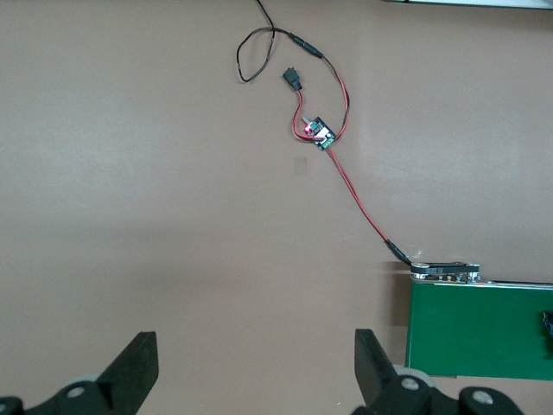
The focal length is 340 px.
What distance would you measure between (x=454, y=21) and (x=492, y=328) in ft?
1.672

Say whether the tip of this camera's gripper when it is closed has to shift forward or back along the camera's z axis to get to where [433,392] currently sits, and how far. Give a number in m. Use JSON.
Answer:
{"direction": "back", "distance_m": 0.063}

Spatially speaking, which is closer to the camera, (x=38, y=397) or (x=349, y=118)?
(x=349, y=118)

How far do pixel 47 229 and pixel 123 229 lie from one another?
13.6 centimetres

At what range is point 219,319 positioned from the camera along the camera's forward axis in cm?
60.2

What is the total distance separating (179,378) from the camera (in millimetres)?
611

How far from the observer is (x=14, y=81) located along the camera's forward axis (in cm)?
57.2

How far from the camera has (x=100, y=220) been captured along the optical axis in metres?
0.590

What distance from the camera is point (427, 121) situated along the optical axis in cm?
57.1

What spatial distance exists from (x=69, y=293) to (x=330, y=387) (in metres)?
0.504

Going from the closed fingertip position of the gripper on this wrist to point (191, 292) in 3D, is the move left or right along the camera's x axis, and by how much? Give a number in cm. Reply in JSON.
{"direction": "left", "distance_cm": 14.7}

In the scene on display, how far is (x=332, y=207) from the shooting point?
0.585 meters

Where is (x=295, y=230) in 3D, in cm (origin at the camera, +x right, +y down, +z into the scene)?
(2.8, 3.3, 58.9)

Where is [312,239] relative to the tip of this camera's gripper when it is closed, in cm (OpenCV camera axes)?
(6.9, -1.2, 42.5)

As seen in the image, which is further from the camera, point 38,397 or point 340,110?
point 38,397

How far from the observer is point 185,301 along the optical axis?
1.969ft

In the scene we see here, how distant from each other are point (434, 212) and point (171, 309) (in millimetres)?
497

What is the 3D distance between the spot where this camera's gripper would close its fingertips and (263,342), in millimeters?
474

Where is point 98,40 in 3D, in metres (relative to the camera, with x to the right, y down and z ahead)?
(-0.310, -0.292, 0.567)

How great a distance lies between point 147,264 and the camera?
0.596 m

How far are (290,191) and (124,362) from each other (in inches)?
18.78

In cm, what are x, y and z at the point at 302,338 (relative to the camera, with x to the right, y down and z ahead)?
(4.3, 23.0, 60.3)

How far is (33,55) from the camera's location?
56.9 cm

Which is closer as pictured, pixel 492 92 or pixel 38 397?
pixel 492 92

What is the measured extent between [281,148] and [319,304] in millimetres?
285
